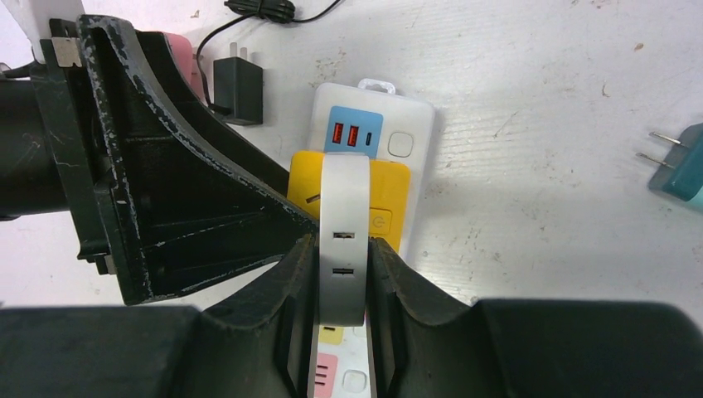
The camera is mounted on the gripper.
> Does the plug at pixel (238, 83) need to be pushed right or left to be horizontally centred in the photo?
Right
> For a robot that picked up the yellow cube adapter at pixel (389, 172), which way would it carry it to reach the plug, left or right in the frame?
Left
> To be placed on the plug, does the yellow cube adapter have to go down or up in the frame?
Up
